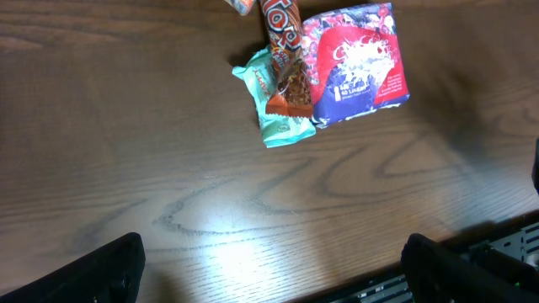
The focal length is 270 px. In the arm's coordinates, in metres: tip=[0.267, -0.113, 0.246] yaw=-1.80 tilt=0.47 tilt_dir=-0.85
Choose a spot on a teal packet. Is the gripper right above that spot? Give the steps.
Teal packet: at (285, 130)
Going straight down, the gripper lands at: (210, 162)
Gap right in the picture ≈ 0.081 m
Gap up in the picture ≈ 0.043 m
Picture right, in the arm's axes = (cos(yaw), sin(yaw)) = (cos(-1.80), sin(-1.80)) = (-0.227, -0.974)
Picture up, in the arm's axes = (-sin(yaw), cos(yaw)) = (0.974, -0.227)
Move = gap right × picture right + gap up × picture up = 0.081 × (-0.227, -0.974) + 0.043 × (0.974, -0.227) = (0.023, -0.089) m
Target = tip + move = (0.267, -0.113) + (0.023, -0.089) = (0.290, -0.202) m
Distance to move = √(0.023² + (-0.089)²) = 0.092 m
Lined up (within 0.02 m)? 0.092 ≥ 0.02, so no
